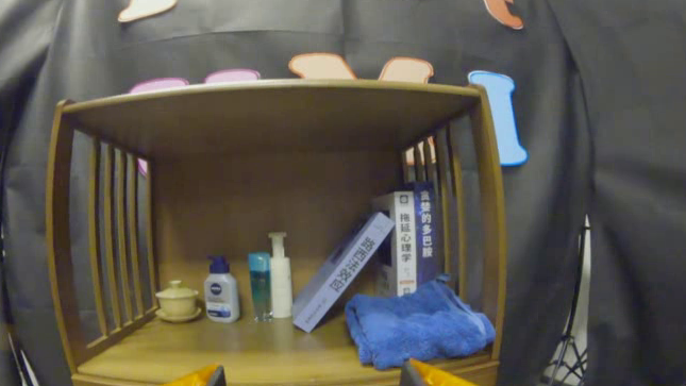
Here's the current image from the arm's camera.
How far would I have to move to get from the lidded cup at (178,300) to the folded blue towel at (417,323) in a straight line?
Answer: 16.6 inches
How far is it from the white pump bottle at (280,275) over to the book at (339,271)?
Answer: 5.8 inches
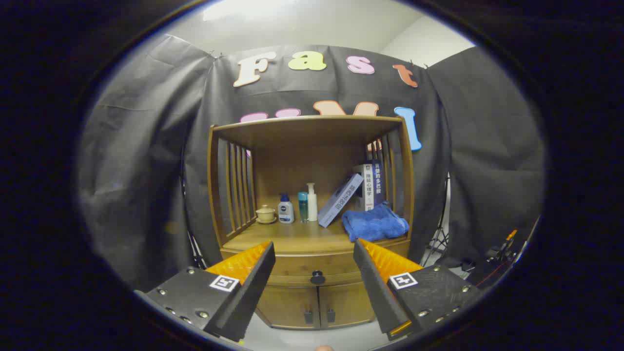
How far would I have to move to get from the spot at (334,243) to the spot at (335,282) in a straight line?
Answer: 5.4 inches
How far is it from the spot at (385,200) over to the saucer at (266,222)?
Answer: 18.7 inches
